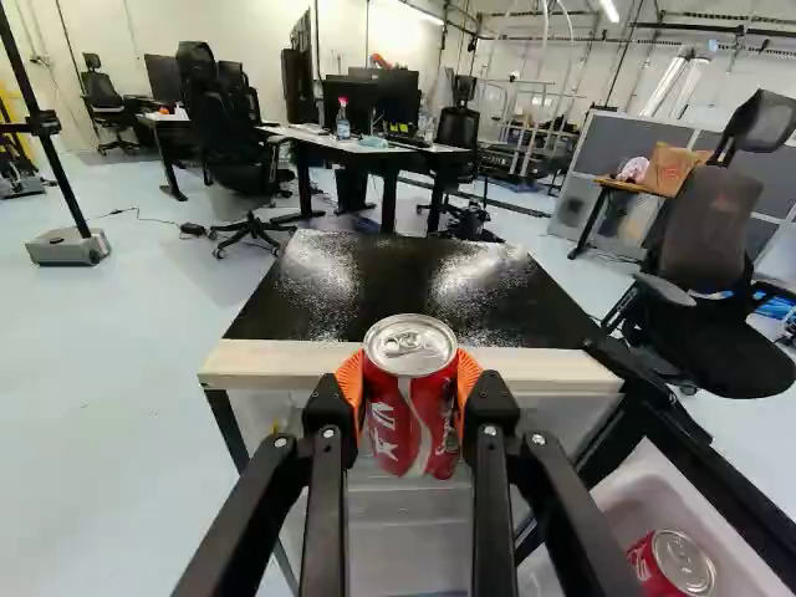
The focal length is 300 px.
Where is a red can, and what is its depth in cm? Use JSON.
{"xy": [411, 412], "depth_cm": 17.6}
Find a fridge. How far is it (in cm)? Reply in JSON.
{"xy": [387, 280], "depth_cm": 44.4}
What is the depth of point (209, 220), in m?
2.655
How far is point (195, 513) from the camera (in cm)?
83.8
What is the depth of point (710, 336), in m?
1.076
